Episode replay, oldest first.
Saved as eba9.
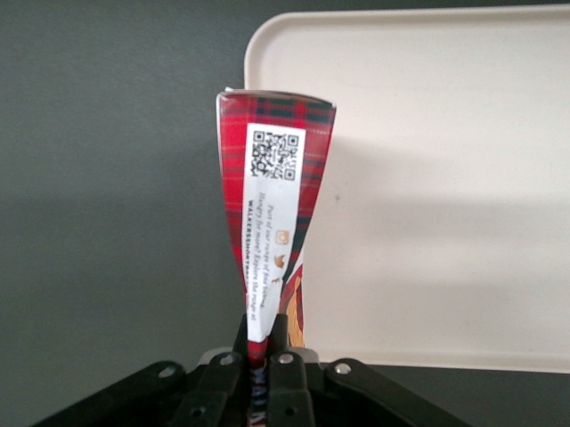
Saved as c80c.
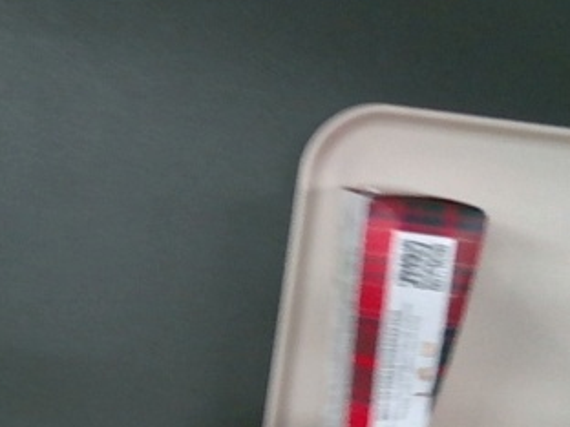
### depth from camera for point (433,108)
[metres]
0.331 metres

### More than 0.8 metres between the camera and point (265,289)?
no

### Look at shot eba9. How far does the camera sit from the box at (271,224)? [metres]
0.115 metres

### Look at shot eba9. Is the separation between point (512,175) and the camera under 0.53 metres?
yes

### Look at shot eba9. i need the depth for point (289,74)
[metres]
0.254 metres

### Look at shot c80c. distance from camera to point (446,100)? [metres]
0.331 metres

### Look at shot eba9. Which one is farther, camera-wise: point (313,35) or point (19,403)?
point (19,403)

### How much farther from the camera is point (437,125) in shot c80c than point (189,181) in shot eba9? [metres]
0.050 metres

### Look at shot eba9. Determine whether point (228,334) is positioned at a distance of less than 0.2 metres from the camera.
no

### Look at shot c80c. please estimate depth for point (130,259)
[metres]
0.338 metres

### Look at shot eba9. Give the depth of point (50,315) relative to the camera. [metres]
0.313 metres

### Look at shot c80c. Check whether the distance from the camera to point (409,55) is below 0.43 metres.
yes

